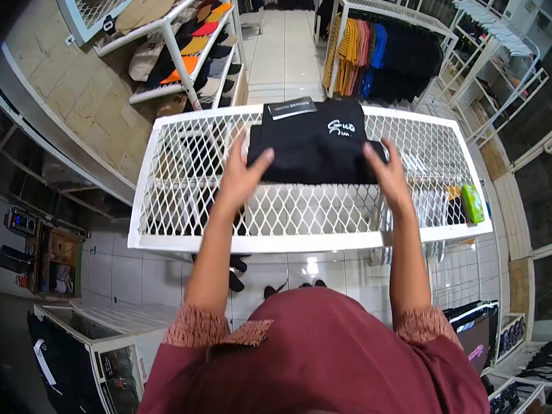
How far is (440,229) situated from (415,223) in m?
0.161

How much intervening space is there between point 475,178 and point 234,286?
3.331 ft

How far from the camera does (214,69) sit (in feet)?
3.345

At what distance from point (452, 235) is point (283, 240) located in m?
0.541

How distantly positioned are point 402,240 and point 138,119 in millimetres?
969

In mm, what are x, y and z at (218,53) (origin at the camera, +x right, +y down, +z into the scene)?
(-379, -943, 1076)

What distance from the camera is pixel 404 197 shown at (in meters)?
0.341

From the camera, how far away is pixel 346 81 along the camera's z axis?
158.6 centimetres

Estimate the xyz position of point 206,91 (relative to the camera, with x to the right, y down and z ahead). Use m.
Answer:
(-0.354, -0.568, 0.932)

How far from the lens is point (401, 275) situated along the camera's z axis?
13.79 inches

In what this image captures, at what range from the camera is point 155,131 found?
55.3 cm

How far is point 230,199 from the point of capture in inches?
13.96

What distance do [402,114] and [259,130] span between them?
0.422 metres

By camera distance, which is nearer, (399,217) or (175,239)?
(399,217)

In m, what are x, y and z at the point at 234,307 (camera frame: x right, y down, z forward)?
(-0.296, 0.680, 1.357)

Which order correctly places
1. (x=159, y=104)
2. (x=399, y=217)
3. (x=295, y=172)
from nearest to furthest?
(x=399, y=217) < (x=295, y=172) < (x=159, y=104)

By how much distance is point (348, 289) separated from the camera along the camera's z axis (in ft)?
4.521

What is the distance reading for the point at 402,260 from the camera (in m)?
0.349

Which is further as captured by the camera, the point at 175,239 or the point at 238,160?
the point at 175,239

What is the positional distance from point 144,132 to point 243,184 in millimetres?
702

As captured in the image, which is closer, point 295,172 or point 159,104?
point 295,172

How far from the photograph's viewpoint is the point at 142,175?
1.670 ft

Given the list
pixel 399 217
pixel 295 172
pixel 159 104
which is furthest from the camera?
pixel 159 104
